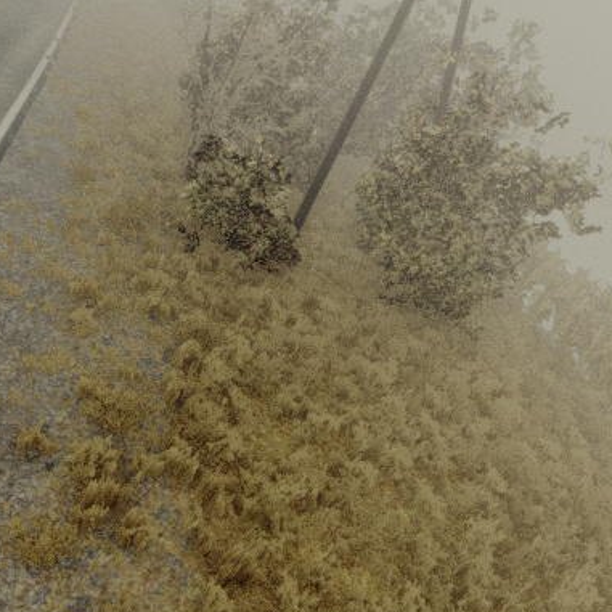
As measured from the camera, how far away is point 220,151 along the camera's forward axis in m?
10.1

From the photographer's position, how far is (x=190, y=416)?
7499mm

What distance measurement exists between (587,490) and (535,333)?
690 centimetres

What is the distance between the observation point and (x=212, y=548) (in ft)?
19.9

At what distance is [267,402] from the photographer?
8530mm

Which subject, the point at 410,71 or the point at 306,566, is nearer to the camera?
the point at 306,566

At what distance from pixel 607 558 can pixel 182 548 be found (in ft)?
20.6

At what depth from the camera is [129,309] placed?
353 inches

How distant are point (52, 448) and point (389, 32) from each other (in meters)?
10.3

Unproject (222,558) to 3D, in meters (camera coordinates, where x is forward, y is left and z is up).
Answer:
(6.09, 0.84, -2.67)

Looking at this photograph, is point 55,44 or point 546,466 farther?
point 55,44

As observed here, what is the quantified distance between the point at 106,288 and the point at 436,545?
21.5 ft

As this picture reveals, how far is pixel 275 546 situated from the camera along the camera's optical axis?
663 cm

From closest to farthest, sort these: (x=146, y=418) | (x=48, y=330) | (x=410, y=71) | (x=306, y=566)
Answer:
(x=306, y=566) < (x=146, y=418) < (x=48, y=330) < (x=410, y=71)

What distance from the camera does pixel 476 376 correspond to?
433 inches

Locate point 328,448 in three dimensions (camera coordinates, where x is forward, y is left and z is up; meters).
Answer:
(8.22, -0.40, -2.14)

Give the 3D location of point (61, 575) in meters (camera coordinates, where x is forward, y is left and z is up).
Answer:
(5.57, 2.26, -2.51)

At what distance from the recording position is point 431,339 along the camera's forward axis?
11.7 metres

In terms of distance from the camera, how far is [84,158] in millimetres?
13066

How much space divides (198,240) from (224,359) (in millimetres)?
3100

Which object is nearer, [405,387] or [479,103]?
[479,103]

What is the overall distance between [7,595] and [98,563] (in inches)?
28.8

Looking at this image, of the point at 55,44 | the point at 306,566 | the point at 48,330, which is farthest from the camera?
the point at 55,44
